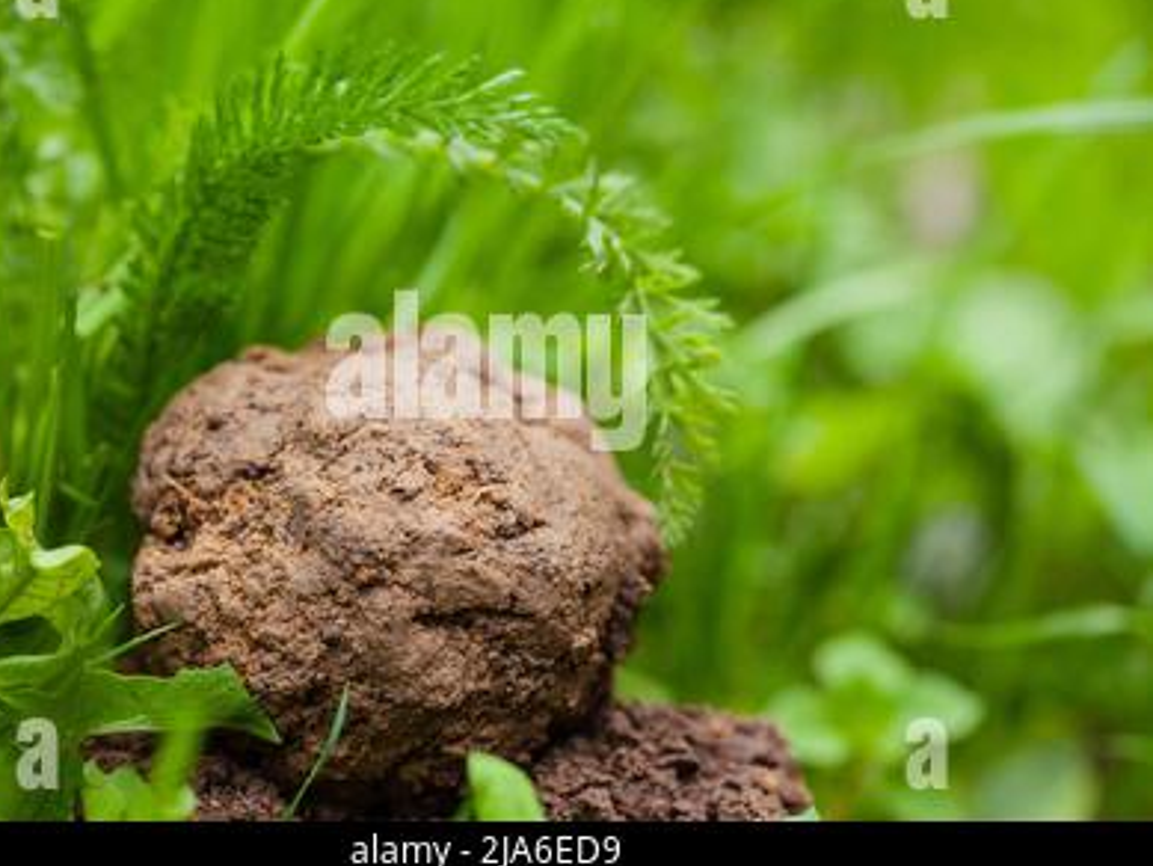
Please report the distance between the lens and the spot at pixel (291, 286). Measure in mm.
276

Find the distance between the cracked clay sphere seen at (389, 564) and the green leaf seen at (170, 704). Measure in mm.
22

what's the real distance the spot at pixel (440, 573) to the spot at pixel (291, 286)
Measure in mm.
61

